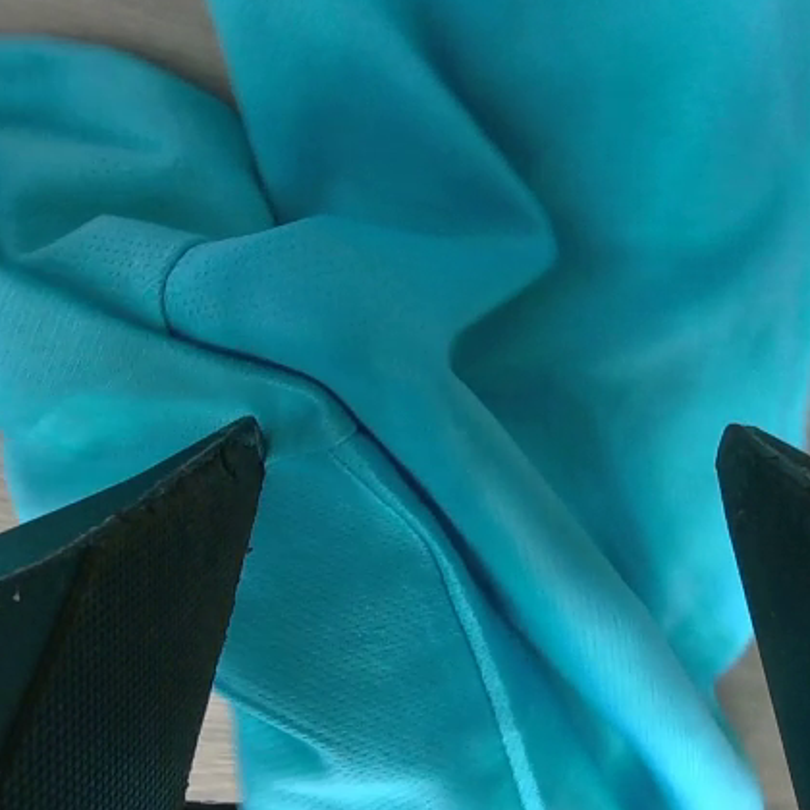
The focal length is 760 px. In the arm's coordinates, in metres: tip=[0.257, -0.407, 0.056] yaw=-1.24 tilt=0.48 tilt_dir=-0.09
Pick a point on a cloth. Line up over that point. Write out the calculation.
Cloth: pixel (494, 243)
Spot straight below the gripper: (497, 445)
Offset right in the image ≈ 0.004 m
Offset up in the image ≈ 0.034 m
Image right, in the arm's axes = (cos(yaw), sin(yaw)) = (cos(-1.24), sin(-1.24)) = (0.325, -0.946)
Image up, in the arm's axes = (-sin(yaw), cos(yaw)) = (0.946, 0.325)
Move = offset right · image right + offset up · image up = 0.004 · (0.325, -0.946) + 0.034 · (0.946, 0.325) = (0.033, 0.007) m
Goal = tip + move = (0.257, -0.407) + (0.033, 0.007) = (0.290, -0.400) m
Distance to move = √(0.033² + 0.007²) = 0.034 m
Lined up before the move (within 0.02 m)? 0.034 ≥ 0.02, so no
